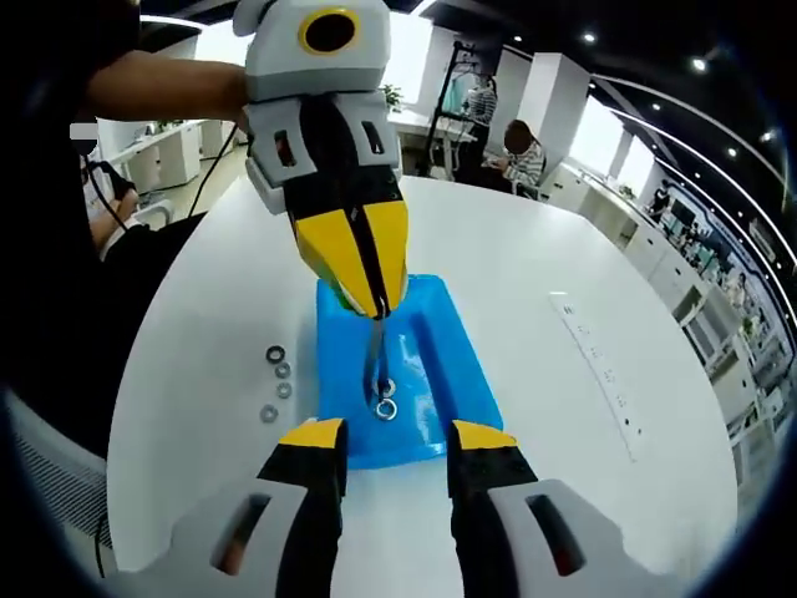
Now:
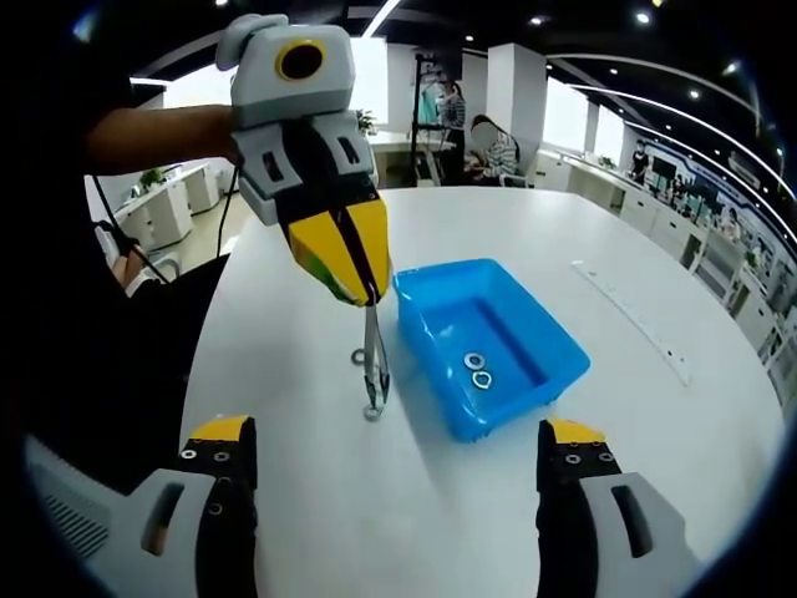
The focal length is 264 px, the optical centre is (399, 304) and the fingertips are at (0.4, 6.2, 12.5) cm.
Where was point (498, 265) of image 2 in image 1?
[444, 286]
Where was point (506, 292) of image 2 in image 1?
[443, 317]
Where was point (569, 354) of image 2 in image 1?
[483, 402]
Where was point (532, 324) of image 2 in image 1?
[458, 362]
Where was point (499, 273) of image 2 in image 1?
[442, 295]
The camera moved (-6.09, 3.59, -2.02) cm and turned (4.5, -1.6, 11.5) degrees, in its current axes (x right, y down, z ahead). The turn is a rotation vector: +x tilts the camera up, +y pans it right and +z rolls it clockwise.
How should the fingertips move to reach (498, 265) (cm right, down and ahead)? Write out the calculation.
Match in image 1: (444, 286)
Lens distortion: too large to triangulate
Depth by eye ≈ 27.2 cm
Right of the camera ≈ 10.8 cm
Down from the camera ≈ -4.2 cm
From the fingertips = (right, down, depth) − fingertips = (10.8, -4.2, 27.2) − (0.4, 6.2, 12.5) = (10.4, -10.4, 14.7) cm
Between the fingers? no
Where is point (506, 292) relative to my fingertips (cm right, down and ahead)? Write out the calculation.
Match in image 1: (443, 317)
Lens distortion: too large to triangulate
Depth by eye ≈ 26.5 cm
Right of the camera ≈ 11.4 cm
Down from the camera ≈ -1.3 cm
From the fingertips = (right, down, depth) − fingertips = (11.4, -1.3, 26.5) − (0.4, 6.2, 12.5) = (11.0, -7.5, 14.0) cm
Between the fingers? no
